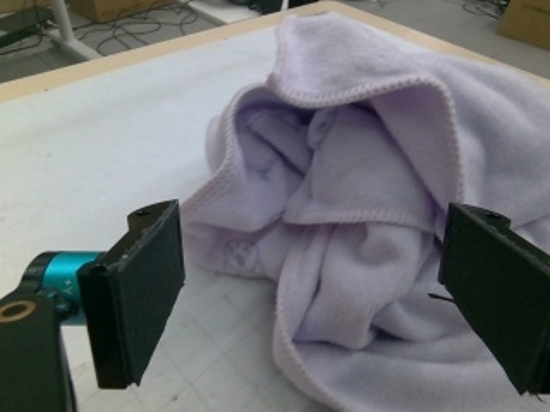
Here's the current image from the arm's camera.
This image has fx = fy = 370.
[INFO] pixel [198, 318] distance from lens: 18.7 cm.
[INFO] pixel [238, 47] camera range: 41.9 cm.
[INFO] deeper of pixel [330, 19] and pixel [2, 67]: Pixel [2, 67].
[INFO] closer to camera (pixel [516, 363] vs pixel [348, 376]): Pixel [516, 363].
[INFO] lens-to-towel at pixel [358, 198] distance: 15.1 cm.
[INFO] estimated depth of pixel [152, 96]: 33.1 cm.
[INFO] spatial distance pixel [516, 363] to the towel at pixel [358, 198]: 8.7 cm.
